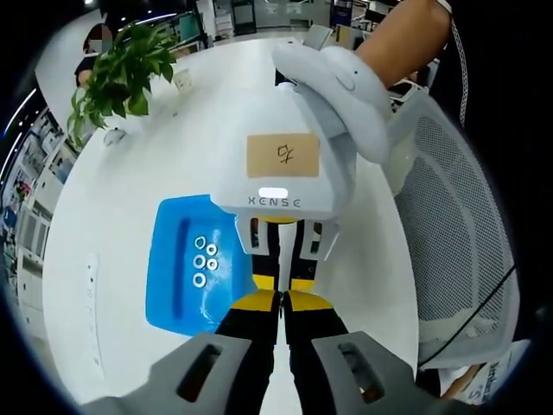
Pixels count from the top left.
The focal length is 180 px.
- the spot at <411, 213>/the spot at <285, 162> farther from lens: the spot at <411, 213>
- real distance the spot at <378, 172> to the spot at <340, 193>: 27.7 cm
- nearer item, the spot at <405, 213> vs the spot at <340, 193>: the spot at <340, 193>
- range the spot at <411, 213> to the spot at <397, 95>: 157.9 cm
